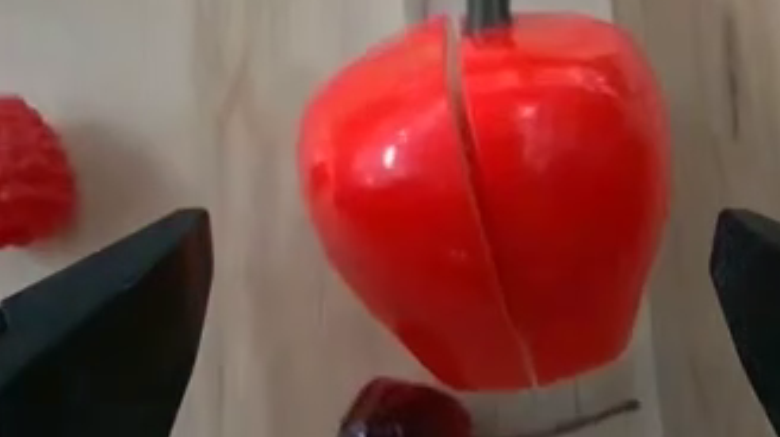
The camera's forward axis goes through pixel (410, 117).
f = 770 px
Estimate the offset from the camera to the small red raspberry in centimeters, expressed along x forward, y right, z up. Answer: (13.0, -6.9, -1.0)
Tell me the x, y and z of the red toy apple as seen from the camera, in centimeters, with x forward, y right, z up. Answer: (10.3, 1.1, -1.2)
